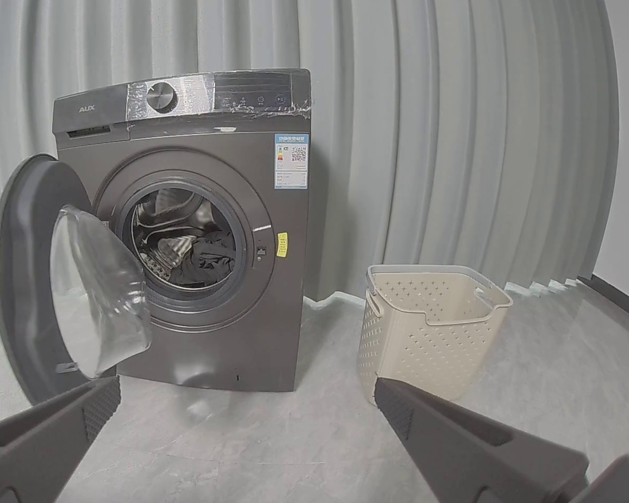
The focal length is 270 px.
Camera-to-point at (x=247, y=318) range? Answer: 0.646 metres
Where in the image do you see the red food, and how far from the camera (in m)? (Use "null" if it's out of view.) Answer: null
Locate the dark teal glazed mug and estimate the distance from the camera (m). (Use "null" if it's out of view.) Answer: null
The point at (x=419, y=31) vs the point at (x=487, y=161), which is nearer the lens? Answer: the point at (x=419, y=31)
